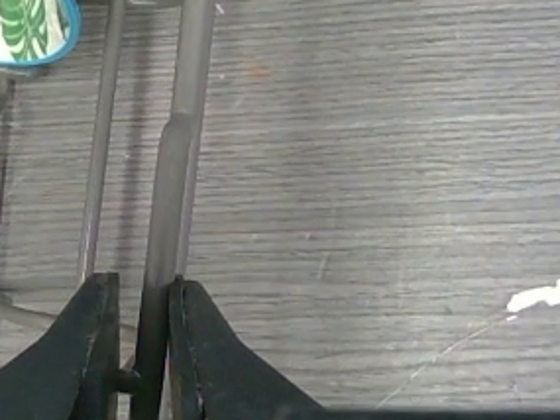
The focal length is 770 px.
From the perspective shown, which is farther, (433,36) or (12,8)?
(433,36)

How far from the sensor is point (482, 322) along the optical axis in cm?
23.2

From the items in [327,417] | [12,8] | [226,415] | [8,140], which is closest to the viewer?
[327,417]

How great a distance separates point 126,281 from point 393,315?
0.078 meters

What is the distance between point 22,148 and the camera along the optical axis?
225 millimetres

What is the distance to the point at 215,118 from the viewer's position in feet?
0.747

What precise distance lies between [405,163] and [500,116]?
0.030 meters

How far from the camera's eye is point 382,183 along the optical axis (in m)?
0.231

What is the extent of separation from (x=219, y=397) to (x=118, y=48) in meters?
0.158

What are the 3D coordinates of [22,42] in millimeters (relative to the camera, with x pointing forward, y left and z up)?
(187, 65, 43)

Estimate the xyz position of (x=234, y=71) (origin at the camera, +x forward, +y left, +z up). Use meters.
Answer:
(0.228, 0.014, 0.041)

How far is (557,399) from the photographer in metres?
0.233

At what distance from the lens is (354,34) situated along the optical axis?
0.755 ft

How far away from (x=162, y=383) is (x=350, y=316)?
3.76 inches

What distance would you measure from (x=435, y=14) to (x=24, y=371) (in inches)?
6.94

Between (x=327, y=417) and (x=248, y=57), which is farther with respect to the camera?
(x=248, y=57)

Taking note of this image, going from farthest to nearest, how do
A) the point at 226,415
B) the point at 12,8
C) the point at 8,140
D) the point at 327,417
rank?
1. the point at 8,140
2. the point at 12,8
3. the point at 226,415
4. the point at 327,417

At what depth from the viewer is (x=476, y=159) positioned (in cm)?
23.2

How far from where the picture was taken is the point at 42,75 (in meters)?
0.225

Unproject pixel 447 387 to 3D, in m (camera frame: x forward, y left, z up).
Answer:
(0.231, -0.047, -0.051)

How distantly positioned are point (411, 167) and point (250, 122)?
48mm

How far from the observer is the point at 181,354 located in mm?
108

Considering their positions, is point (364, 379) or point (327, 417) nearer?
point (327, 417)
